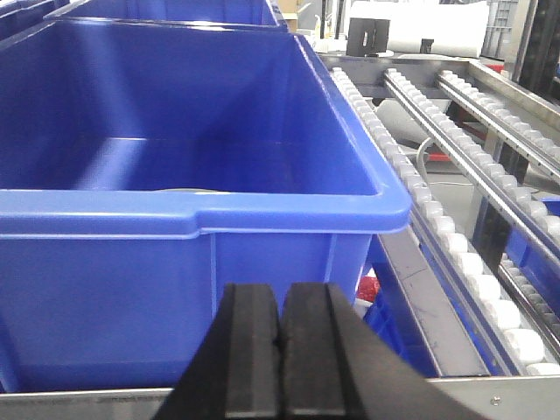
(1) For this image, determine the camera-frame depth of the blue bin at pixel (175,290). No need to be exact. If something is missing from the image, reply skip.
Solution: 26 cm
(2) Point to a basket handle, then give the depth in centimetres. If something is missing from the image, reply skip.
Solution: skip
